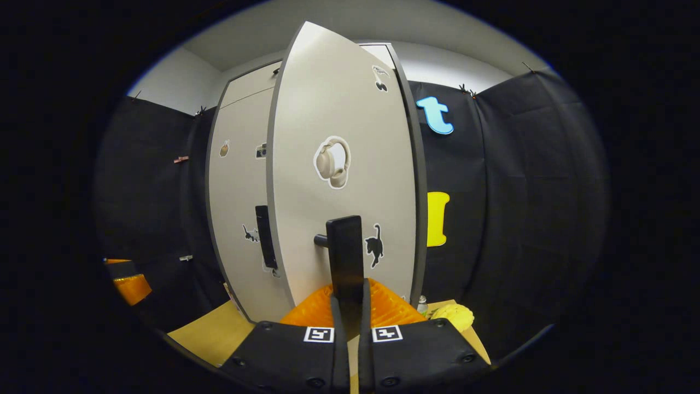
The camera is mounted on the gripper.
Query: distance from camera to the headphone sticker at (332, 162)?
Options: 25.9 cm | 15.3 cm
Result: 15.3 cm
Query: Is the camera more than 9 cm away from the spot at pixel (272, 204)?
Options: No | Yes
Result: Yes
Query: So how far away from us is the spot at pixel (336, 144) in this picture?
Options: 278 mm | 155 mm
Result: 155 mm
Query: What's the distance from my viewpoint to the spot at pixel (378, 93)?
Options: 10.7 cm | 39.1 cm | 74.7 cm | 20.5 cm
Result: 20.5 cm
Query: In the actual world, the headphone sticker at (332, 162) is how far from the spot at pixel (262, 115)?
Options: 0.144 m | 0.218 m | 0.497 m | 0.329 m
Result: 0.329 m
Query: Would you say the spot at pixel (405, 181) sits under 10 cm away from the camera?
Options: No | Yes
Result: No
